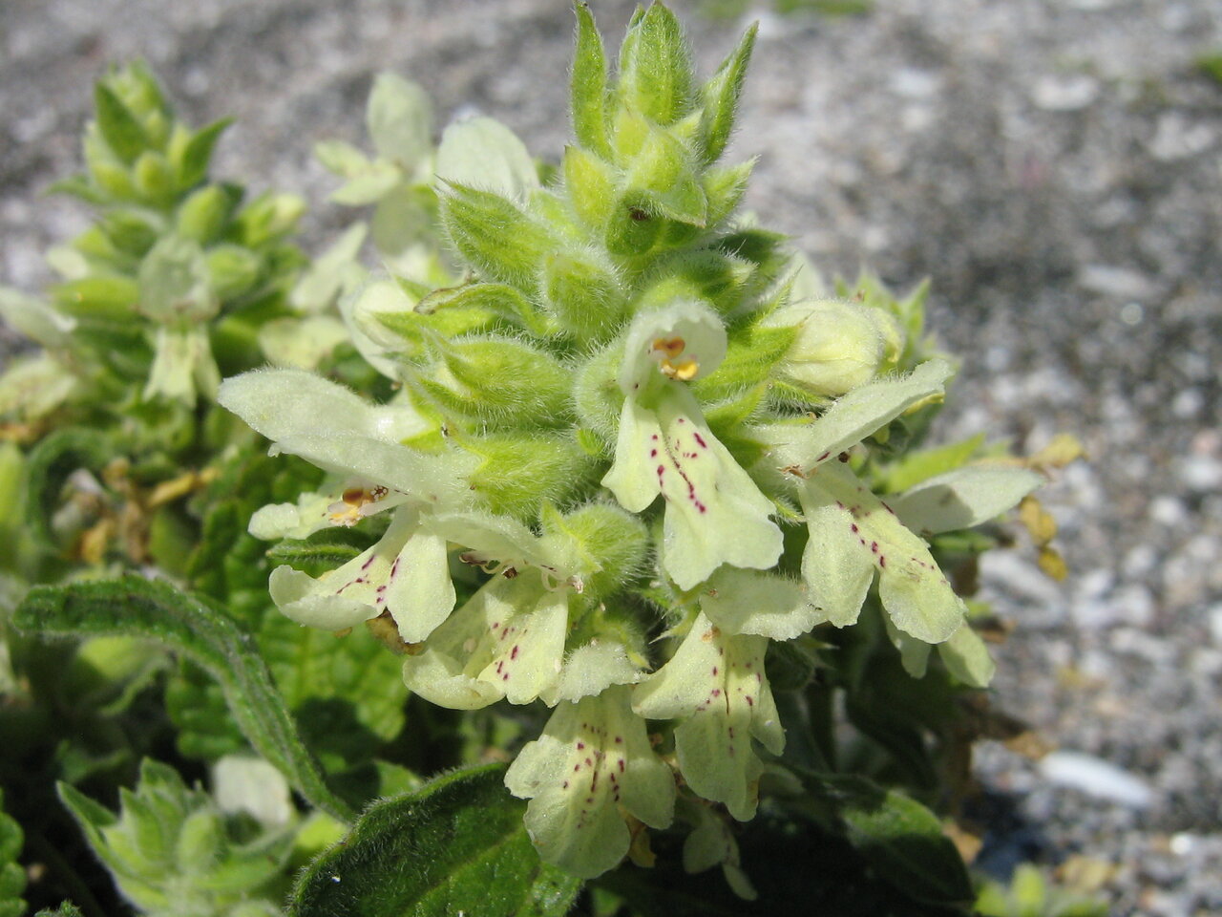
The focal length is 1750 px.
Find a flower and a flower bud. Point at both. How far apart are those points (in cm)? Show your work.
Flower: pixel (685, 450), depth: about 11.4 cm
Flower bud: pixel (500, 382), depth: about 11.8 cm
Offset across the image: about 1.3 cm
Depth offset = 11.8 - 11.4 = 0.4 cm
Distance = sqrt(offset across the image^2 + depth offset^2) = sqrt(1.3^2 + 0.4^2) = 1.4 cm
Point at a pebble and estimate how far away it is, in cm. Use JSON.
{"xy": [1095, 778], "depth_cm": 19.3}
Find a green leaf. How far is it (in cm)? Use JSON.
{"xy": [201, 647], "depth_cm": 13.0}
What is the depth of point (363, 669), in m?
0.151
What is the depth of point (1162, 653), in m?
0.206
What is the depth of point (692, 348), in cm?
11.5
